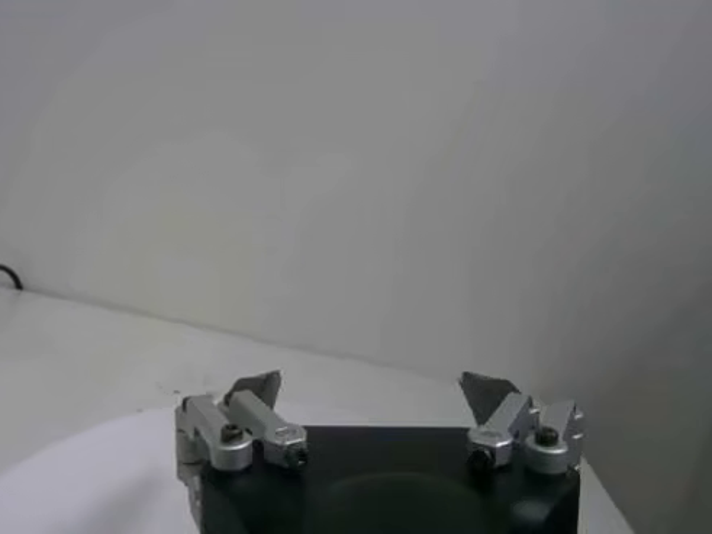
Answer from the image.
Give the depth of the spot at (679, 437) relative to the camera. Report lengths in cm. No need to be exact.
55

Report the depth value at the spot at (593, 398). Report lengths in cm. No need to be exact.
55

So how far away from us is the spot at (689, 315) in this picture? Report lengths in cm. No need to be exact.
52

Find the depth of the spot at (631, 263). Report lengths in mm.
512

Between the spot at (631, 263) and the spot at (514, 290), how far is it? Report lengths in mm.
125

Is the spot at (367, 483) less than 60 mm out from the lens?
no

